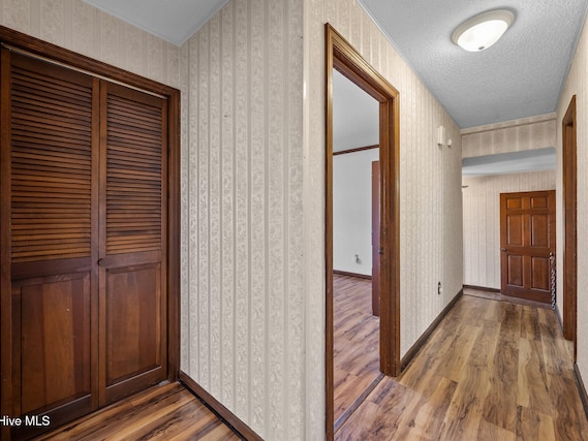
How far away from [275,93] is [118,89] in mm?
1106

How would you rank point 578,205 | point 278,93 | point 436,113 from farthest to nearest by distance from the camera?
point 436,113, point 578,205, point 278,93

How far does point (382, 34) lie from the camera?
6.43 ft

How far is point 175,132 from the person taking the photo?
199 cm

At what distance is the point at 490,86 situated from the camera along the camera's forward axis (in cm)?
275

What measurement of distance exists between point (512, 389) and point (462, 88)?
2.59 meters

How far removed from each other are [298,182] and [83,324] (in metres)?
1.52

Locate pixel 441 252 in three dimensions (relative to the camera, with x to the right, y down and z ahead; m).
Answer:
(1.61, 0.35, 3.13)

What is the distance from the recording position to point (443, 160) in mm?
3233

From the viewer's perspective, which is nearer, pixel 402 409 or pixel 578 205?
pixel 402 409

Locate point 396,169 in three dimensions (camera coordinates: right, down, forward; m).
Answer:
(0.74, -0.37, 2.08)

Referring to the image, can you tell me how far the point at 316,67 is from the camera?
134 centimetres

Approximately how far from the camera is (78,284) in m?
1.60

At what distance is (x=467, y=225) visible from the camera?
5.84 metres

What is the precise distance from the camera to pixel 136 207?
184cm

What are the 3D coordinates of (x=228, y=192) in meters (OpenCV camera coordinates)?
(-0.39, -0.17, 1.66)

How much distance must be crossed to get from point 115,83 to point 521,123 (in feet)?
14.7

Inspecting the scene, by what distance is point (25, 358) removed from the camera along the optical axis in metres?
1.43

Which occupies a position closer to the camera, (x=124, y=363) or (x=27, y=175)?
(x=27, y=175)

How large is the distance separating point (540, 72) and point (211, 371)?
3.56 metres

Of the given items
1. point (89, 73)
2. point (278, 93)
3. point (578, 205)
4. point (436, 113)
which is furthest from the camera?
point (436, 113)

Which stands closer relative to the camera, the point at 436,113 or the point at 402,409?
the point at 402,409

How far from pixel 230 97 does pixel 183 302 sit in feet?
4.63
